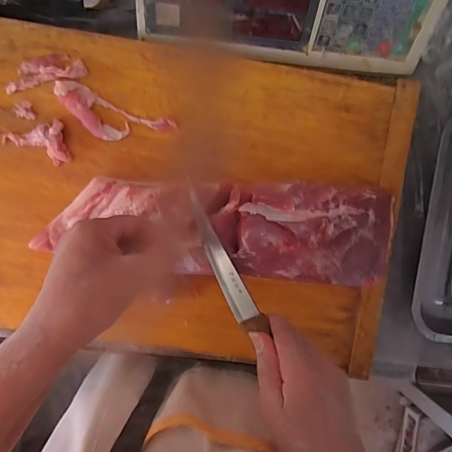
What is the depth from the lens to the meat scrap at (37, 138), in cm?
43.0
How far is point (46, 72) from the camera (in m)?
0.422
